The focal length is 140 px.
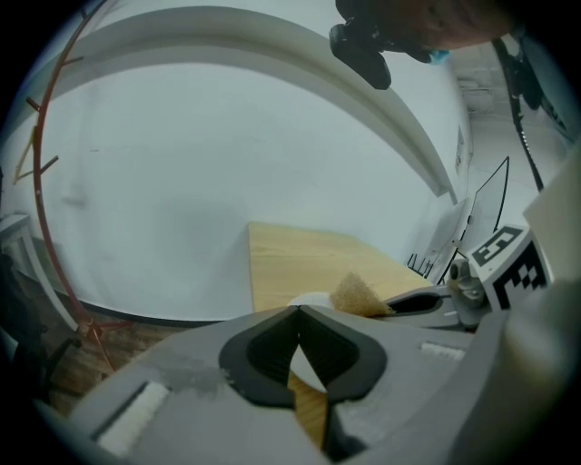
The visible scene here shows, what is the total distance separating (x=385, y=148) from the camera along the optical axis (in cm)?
57.0

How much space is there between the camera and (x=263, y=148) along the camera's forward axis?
1.393 feet

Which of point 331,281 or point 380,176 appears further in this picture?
point 380,176

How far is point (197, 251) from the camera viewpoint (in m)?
0.485

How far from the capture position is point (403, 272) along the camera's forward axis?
0.397 m

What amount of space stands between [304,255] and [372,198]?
1.837 ft

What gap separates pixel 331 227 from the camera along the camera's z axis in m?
0.650

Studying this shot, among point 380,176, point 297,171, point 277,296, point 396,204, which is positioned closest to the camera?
point 277,296

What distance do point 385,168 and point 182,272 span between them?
112.5 cm

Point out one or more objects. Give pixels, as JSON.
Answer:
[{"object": "plate", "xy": [312, 297]}]

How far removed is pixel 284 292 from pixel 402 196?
3.160 feet

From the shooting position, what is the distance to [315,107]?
0.408m

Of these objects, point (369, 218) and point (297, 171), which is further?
point (369, 218)

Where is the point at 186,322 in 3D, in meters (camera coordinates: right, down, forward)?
(-0.626, 0.523, 0.605)

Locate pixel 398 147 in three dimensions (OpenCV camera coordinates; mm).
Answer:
(607, -498, 590)

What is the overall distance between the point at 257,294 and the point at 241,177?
397 millimetres

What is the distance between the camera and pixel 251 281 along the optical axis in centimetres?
23.3

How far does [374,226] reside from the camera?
0.749m
